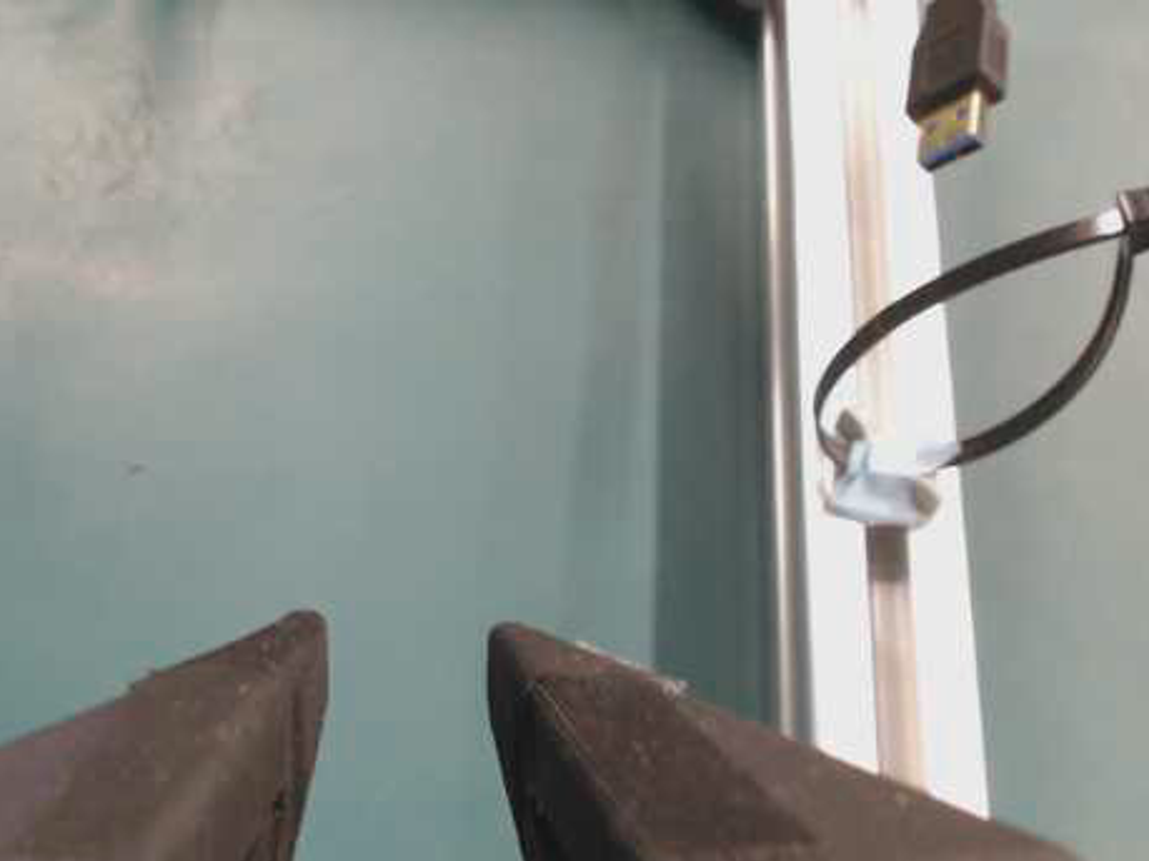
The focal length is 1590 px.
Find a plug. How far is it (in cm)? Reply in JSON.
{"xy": [952, 61], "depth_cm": 25.9}
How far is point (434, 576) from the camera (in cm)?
31.8
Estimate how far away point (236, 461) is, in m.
0.328
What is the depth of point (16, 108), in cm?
37.2
